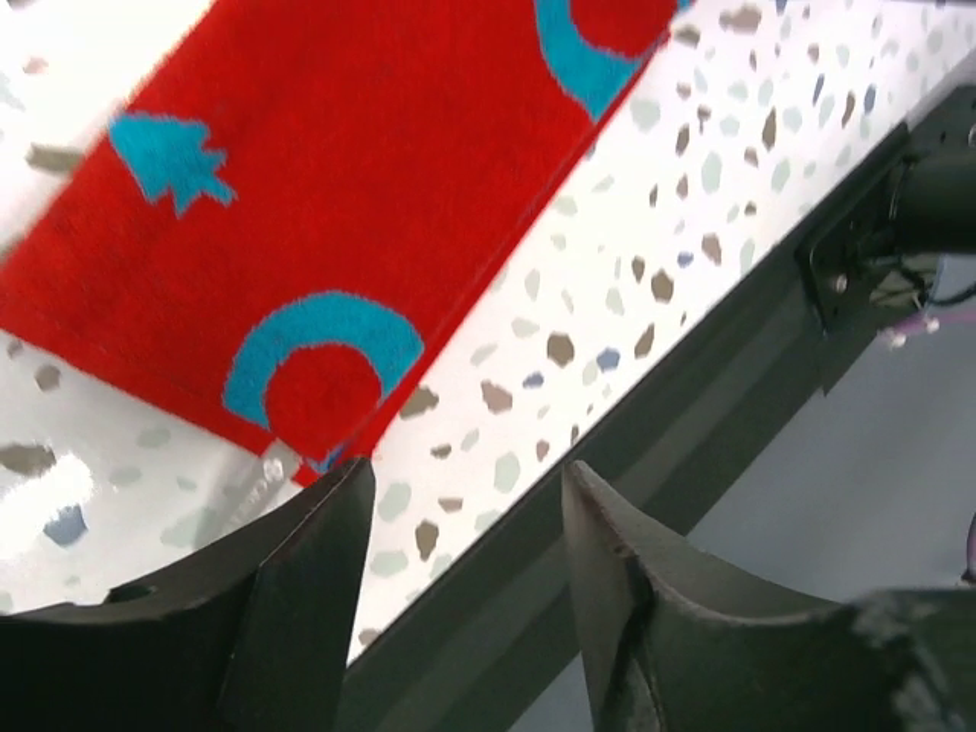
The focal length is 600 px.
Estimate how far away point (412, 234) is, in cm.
22.4
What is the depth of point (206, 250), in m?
0.189
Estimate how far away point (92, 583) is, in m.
0.211
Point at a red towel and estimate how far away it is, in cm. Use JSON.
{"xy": [276, 237], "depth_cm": 19.9}
